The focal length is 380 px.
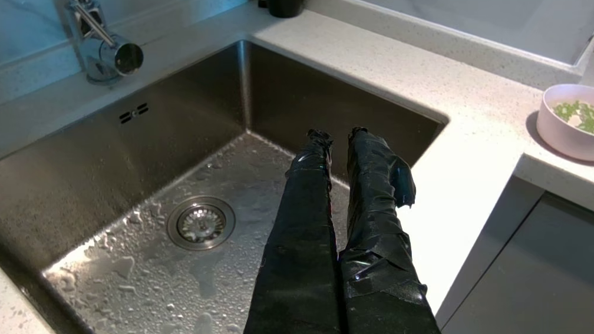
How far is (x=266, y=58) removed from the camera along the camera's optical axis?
0.693 meters

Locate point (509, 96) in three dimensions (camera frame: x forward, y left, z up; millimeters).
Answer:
(581, -317, 104)

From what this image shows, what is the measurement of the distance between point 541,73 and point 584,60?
6.6cm

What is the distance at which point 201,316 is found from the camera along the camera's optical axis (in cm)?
53.2

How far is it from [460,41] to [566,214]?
1.008 feet

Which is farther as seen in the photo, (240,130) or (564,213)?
(240,130)

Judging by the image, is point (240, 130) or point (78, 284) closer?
point (78, 284)

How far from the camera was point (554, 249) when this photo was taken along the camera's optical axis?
1.806ft

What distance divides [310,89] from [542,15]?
354mm

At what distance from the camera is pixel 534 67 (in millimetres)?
587

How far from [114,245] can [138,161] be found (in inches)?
5.52

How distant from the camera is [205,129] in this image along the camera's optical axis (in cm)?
71.5

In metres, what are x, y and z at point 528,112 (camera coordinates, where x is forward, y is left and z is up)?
(0.552, -0.328, 0.077)

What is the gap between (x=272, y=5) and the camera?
727 mm

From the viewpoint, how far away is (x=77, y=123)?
0.512 meters

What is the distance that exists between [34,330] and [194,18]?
567mm

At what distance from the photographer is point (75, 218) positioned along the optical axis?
566mm

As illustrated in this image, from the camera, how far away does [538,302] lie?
62.1 cm

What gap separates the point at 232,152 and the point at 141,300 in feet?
1.083

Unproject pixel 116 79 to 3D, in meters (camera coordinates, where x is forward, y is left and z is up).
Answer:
(0.574, 0.269, 0.131)
